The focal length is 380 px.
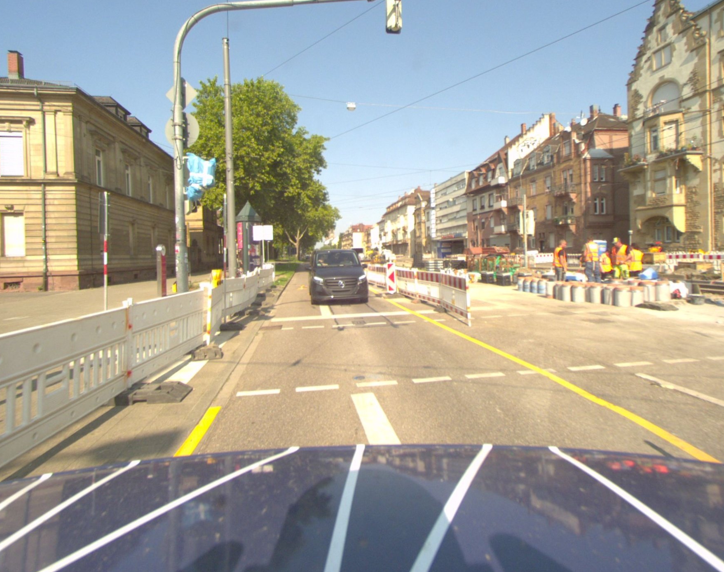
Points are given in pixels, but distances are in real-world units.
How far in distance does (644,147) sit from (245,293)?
120 ft

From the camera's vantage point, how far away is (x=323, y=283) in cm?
1186

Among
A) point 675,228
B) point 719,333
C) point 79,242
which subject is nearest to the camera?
point 719,333

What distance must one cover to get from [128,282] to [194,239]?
61.0 ft

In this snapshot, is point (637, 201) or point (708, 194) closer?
point (708, 194)

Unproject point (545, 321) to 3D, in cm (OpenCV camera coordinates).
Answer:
(432, 81, 890)

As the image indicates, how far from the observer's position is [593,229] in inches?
1549

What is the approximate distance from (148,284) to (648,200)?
123 ft

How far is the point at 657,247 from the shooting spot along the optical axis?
26568 millimetres

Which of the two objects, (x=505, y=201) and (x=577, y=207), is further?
(x=505, y=201)

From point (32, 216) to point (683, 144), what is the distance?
1666 inches

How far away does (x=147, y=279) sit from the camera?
25.9 meters

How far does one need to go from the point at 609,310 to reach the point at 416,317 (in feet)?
16.9

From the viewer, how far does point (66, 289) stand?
18.3m

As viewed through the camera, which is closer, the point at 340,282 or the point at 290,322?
the point at 290,322

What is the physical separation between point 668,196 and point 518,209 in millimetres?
22948

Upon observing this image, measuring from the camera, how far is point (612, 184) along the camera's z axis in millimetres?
38734

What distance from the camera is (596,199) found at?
3865 centimetres

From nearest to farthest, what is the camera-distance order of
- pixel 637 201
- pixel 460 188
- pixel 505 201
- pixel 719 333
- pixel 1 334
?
pixel 719 333 → pixel 1 334 → pixel 637 201 → pixel 505 201 → pixel 460 188

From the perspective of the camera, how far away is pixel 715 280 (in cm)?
1680

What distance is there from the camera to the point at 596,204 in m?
38.7

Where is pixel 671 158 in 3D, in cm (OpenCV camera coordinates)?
(2344, -967, 2768)

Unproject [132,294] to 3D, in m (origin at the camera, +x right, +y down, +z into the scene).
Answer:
(-10.18, 0.33, 16.72)
